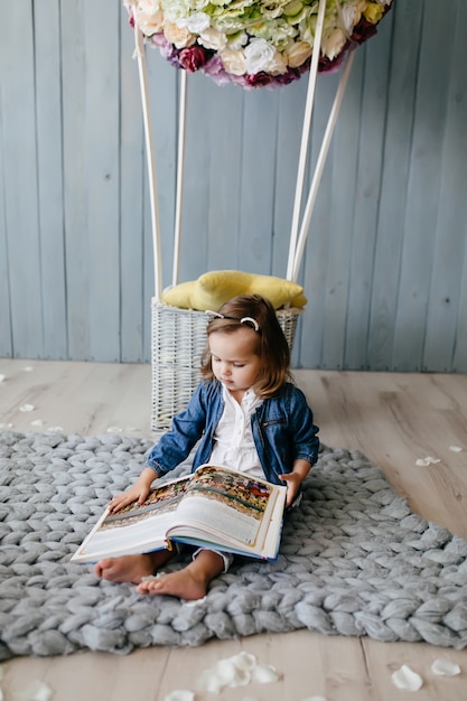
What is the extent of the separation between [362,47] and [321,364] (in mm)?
1049

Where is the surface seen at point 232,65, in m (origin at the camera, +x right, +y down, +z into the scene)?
(0.00, -0.69, 1.73)

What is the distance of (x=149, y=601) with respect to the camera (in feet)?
3.64

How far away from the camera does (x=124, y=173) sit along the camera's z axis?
2.40 metres

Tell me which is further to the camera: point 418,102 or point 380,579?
point 418,102

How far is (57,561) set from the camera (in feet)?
4.04

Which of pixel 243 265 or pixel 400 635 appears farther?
pixel 243 265

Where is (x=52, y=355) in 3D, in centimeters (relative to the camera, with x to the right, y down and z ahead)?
(-64, 2, 255)

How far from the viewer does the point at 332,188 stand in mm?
2396

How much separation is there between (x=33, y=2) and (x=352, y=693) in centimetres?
220

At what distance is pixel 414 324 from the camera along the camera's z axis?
2514 mm

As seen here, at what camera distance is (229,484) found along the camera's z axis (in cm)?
129

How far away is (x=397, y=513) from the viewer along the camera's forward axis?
146cm

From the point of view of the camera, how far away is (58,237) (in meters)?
2.46

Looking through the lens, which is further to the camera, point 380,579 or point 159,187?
point 159,187

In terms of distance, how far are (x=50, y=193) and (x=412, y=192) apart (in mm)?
1216

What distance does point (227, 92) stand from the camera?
7.57 ft

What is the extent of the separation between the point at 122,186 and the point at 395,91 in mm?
945

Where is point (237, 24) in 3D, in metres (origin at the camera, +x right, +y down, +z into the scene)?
(0.01, -0.74, 1.62)

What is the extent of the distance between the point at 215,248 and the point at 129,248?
0.97 feet

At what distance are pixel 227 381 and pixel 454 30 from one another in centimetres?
157
